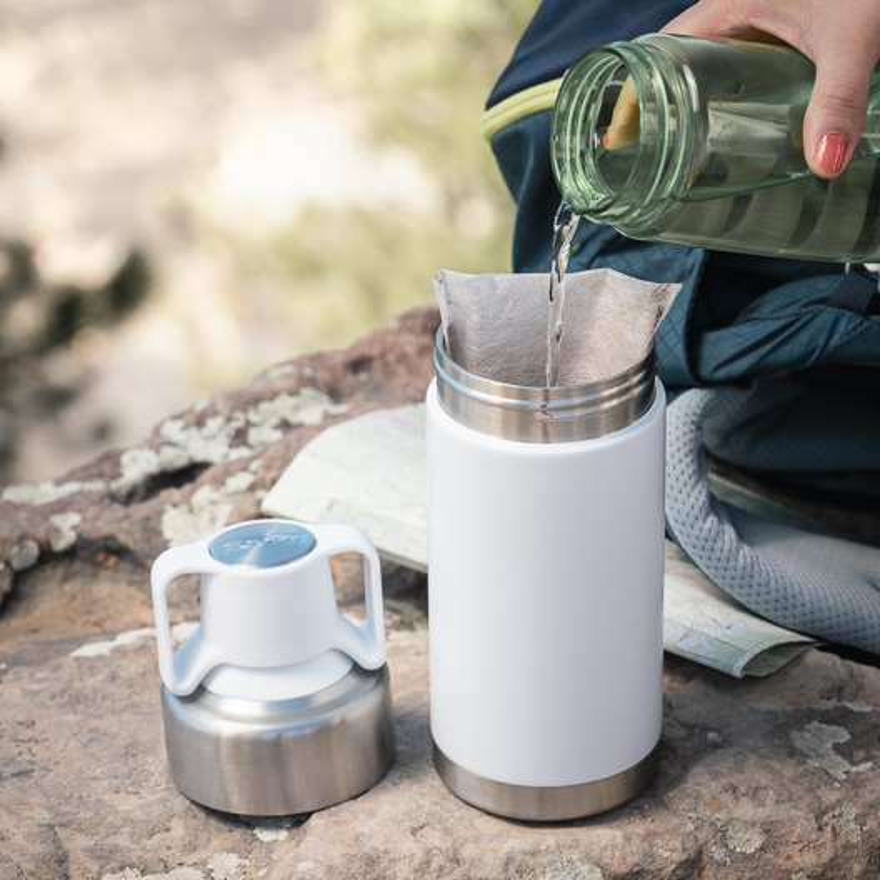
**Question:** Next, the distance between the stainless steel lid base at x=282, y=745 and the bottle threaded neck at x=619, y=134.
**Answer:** 25.6 cm.

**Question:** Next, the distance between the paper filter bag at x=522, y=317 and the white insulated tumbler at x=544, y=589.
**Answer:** 10.8 cm.

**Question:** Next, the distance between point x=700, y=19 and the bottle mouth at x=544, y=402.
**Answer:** 18.1 cm.

